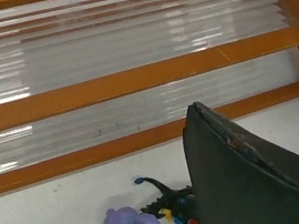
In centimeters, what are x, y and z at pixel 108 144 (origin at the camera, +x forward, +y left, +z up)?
(50.0, 4.8, -3.6)

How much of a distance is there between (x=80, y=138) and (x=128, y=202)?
0.09 m

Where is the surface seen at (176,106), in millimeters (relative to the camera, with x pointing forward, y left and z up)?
(561, -33, 9)

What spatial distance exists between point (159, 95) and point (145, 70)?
17.8cm

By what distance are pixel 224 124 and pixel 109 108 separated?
412mm

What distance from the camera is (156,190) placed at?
52.8cm

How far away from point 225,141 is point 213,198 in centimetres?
1.9

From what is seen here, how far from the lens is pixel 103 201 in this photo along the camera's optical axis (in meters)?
0.50

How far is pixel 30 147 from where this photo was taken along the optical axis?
19.11 inches

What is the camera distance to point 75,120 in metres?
0.51

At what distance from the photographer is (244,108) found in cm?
56.7

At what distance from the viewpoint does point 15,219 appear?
465 mm

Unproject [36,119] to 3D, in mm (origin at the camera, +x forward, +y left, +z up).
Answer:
(340, 89, -6)

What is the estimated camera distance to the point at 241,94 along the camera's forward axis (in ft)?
1.96

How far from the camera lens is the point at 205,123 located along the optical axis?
5.12 inches

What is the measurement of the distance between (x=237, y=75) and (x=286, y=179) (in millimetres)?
525

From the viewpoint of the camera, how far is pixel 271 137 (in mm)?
597

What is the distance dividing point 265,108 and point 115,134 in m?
0.21
